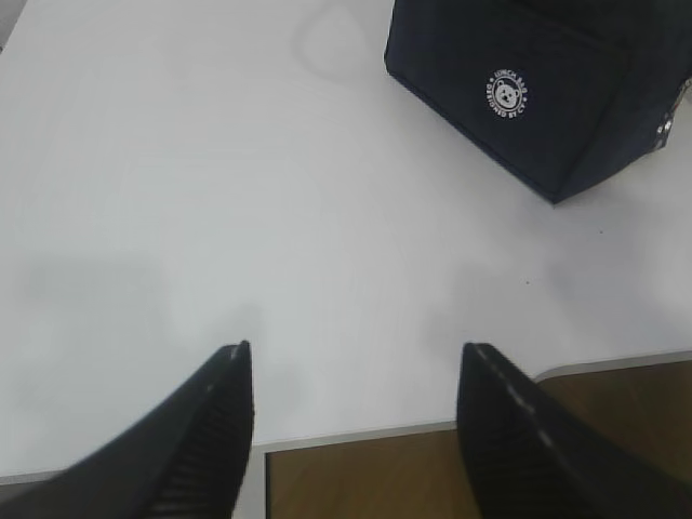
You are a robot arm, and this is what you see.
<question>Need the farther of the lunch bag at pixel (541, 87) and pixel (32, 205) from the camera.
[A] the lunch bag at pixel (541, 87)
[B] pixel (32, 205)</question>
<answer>[B] pixel (32, 205)</answer>
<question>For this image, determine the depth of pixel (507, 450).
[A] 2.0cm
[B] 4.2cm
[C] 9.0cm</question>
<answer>[C] 9.0cm</answer>
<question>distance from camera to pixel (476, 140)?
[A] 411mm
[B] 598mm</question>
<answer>[A] 411mm</answer>
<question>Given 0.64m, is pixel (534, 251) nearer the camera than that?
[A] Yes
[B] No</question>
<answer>[A] Yes</answer>
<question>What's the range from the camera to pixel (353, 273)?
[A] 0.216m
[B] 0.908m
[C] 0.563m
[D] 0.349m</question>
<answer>[D] 0.349m</answer>
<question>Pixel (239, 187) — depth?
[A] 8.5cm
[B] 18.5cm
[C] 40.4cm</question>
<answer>[C] 40.4cm</answer>
